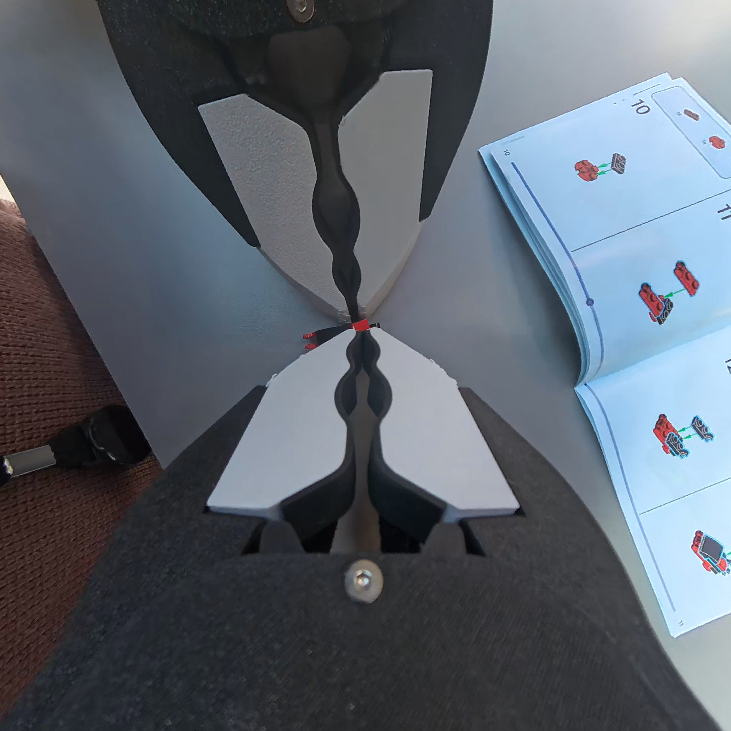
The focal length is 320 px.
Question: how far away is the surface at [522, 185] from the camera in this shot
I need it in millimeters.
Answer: 147 millimeters or so.

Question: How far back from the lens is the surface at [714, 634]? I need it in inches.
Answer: Depth: 6.6 inches.

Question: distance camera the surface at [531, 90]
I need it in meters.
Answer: The camera is 0.156 meters from the surface at [531, 90].

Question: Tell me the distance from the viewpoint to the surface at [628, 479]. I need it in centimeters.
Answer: It's 16.3 centimeters away.

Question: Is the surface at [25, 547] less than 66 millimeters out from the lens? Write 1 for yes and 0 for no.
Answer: 0

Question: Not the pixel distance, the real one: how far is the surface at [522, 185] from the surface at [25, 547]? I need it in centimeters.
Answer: The distance is about 24.5 centimeters.

